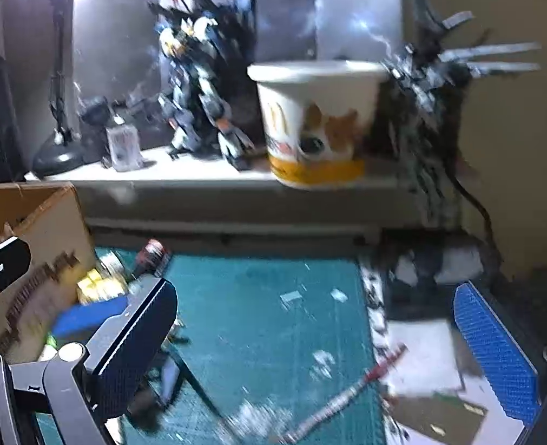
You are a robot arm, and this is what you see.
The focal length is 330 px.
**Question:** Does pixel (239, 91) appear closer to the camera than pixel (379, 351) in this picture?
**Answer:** No

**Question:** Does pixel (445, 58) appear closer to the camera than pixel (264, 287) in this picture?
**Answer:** Yes

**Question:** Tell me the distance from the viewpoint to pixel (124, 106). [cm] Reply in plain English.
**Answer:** I'd say 45.9cm.

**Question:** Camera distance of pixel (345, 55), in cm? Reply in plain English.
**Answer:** Approximately 45.3cm.

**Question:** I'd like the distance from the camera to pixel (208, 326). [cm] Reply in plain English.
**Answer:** That's 41.2cm.

